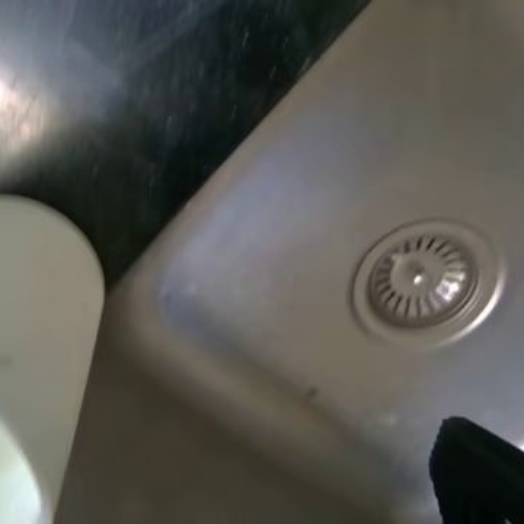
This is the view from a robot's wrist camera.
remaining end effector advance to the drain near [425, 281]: 7.9 cm
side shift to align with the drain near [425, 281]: right 7.8 cm
